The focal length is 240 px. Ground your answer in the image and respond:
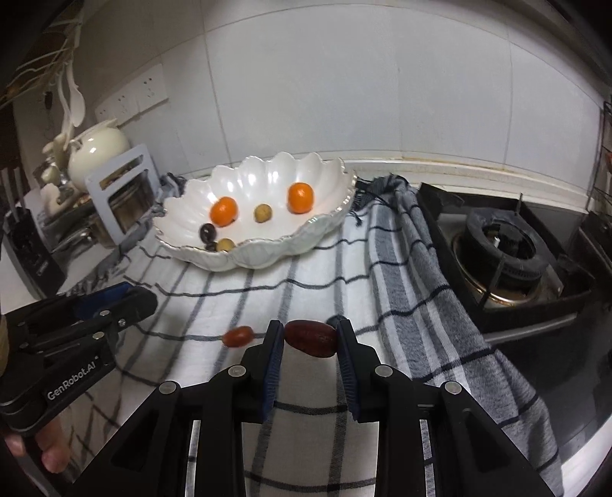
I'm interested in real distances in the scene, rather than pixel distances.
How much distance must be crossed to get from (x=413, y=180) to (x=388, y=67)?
8.74 inches

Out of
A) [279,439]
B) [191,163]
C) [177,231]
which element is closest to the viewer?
[279,439]

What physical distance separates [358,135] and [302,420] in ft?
1.408

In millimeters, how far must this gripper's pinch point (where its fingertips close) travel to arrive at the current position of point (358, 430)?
88

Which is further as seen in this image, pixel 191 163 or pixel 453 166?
pixel 191 163

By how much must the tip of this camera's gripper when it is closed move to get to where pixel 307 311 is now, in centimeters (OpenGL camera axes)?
(-0.3, -0.8, -8.9)

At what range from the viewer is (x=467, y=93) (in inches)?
10.88

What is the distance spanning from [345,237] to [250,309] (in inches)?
5.71

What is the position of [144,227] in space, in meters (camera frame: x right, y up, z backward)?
(-0.314, 0.067, -0.364)

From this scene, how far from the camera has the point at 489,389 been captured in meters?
0.114

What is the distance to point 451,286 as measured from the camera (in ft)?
0.556

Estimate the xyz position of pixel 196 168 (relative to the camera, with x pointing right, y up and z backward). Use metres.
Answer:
(-0.249, 0.207, -0.445)

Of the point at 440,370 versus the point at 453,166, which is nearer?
the point at 440,370

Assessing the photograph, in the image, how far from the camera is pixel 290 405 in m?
0.154

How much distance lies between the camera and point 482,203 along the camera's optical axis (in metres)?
0.252

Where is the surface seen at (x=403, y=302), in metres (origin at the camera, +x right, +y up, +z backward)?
(0.087, -0.037, -0.203)

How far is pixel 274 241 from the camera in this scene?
0.207m

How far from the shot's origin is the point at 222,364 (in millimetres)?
185

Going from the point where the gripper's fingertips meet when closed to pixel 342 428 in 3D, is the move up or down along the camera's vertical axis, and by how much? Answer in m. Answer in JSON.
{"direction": "down", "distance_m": 0.081}

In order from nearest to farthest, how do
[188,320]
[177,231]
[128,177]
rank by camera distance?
[188,320] < [177,231] < [128,177]

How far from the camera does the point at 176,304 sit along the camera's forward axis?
0.244m

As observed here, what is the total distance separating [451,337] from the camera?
0.493ft

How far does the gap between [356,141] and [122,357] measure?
1.596 ft

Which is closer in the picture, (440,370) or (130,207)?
(440,370)

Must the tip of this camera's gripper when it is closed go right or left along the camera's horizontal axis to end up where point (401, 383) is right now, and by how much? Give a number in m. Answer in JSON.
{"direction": "right", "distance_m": 0.030}

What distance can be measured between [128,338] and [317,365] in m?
0.221

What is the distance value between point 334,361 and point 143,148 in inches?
20.84
